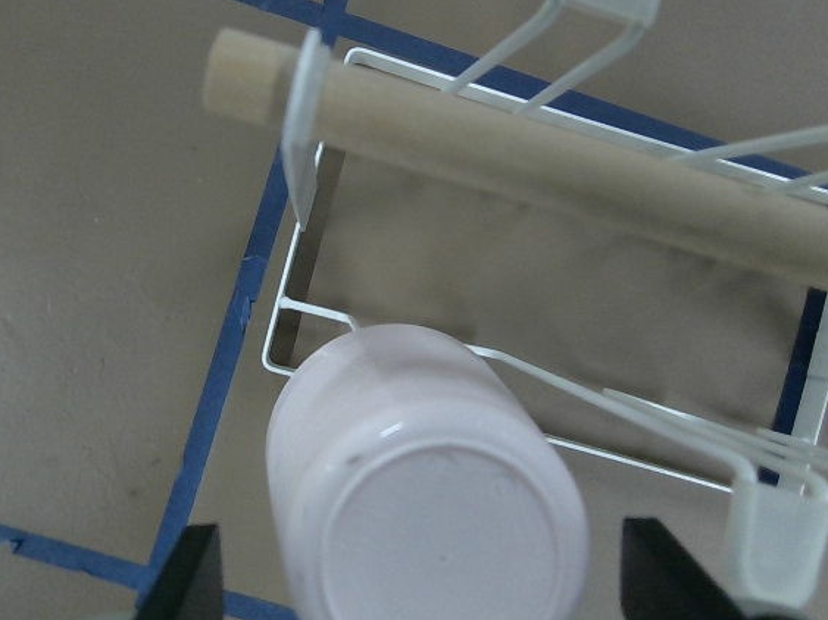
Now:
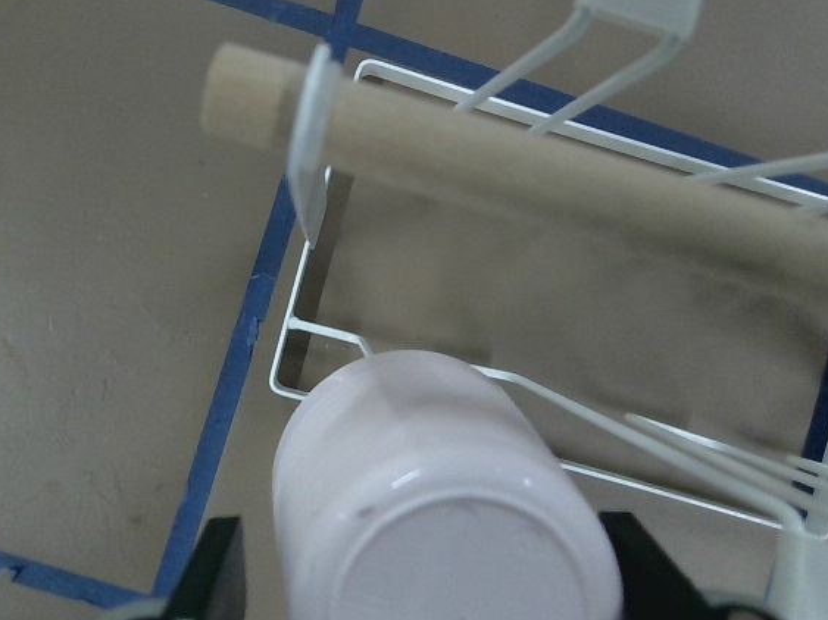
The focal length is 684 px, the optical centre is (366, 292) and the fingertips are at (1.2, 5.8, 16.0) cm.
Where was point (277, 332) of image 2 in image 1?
[269, 312]
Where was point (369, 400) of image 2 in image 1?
[357, 365]
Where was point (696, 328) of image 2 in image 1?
[672, 307]
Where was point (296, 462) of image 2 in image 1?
[288, 423]
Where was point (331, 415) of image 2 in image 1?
[321, 380]
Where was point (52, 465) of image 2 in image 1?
[51, 441]
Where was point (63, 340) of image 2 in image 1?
[62, 320]
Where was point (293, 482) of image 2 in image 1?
[286, 441]
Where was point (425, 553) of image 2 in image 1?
[409, 497]
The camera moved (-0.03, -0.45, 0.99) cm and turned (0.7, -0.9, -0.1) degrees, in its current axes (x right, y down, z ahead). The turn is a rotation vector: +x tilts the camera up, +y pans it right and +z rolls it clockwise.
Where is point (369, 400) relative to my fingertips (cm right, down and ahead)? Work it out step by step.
In image 1: (357, 365)
Lens distortion: small
Corrected for the turn = (357, 365) rotated by (-0.7, 0.9, 0.1) degrees = (368, 373)
Shift in y = 373 - 400 = -27 px
Pixels from centre = 373 - 292 = 81 px
Depth = (focal length * move down - pixels from centre * move ahead) / shift = (684 * (-0.45) - 81 * 0.99) / (-27) = (-307.8 - 80.19) / (-27) = -387.99 / (-27) = 14.4 cm
Right of the camera = (x - centre x) * depth / focal length = (369 - 366) * 14.4 / 684 = 0.1 cm
Down from the camera = (y - centre y) * depth / focal length = (400 - 292) * 14.4 / 684 = 2.3 cm
Offset = (right, down, depth) - fingertips = (0.1, 2.3, 14.4) - (1.2, 5.8, 16.0) = (-1.1, -3.5, -1.6) cm
Between the fingers? no
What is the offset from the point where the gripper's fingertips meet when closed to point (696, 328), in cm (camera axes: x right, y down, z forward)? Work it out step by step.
In image 1: (672, 307)
Lens distortion: small
Corrected for the turn = (672, 307) rotated by (-0.7, 0.9, 0.1) degrees = (685, 316)
Shift in y = 316 - 328 = -12 px
Pixels from centre = 316 - 292 = 24 px
Depth = (focal length * move down - pixels from centre * move ahead) / shift = (684 * (-0.45) - 24 * 0.99) / (-12) = (-307.8 - 23.76) / (-12) = -331.56 / (-12) = 27.6 cm
Right of the camera = (x - centre x) * depth / focal length = (696 - 366) * 27.6 / 684 = 13.3 cm
Down from the camera = (y - centre y) * depth / focal length = (328 - 292) * 27.6 / 684 = 1.5 cm
Offset = (right, down, depth) - fingertips = (13.3, 1.5, 27.6) - (1.2, 5.8, 16.0) = (12.1, -4.3, 11.6) cm
Between the fingers? no
